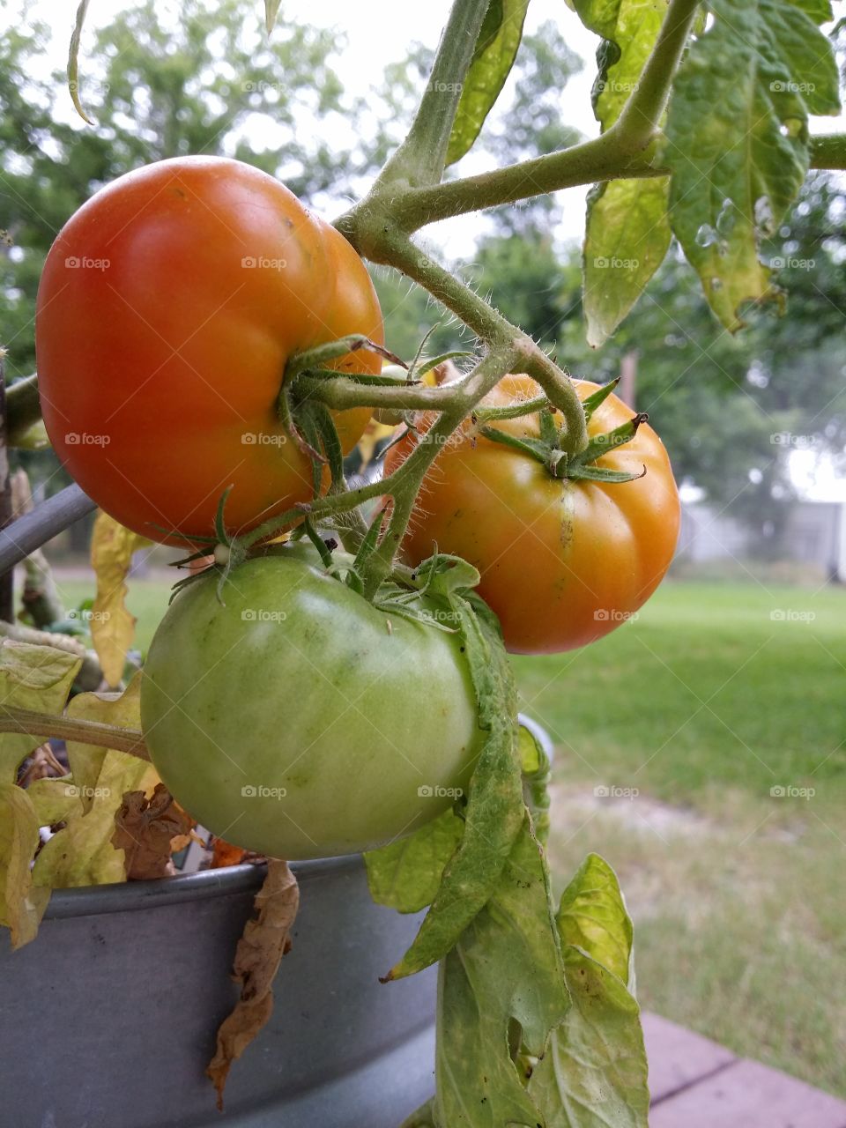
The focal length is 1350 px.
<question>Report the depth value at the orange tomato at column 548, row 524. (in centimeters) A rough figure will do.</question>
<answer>Somewhere near 32 centimetres.</answer>
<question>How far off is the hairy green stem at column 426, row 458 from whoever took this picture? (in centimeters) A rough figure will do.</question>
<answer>Close to 28 centimetres.</answer>
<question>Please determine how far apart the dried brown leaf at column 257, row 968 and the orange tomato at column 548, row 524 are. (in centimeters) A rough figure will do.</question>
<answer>Around 12 centimetres.</answer>
